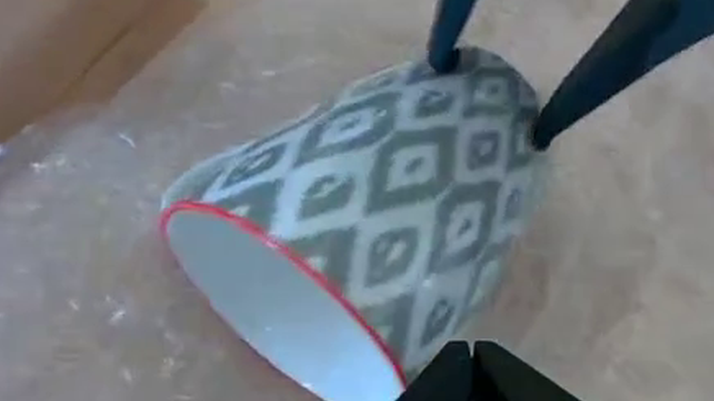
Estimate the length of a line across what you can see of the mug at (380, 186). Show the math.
True size ≈ 12.5 cm
Edge pixels: (243, 338), (499, 57)
Apparent size = √((499 − 243)² + (338 − 57)²) = 380 px
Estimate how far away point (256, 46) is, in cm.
21.6
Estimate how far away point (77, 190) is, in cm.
18.2
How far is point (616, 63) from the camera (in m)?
0.153
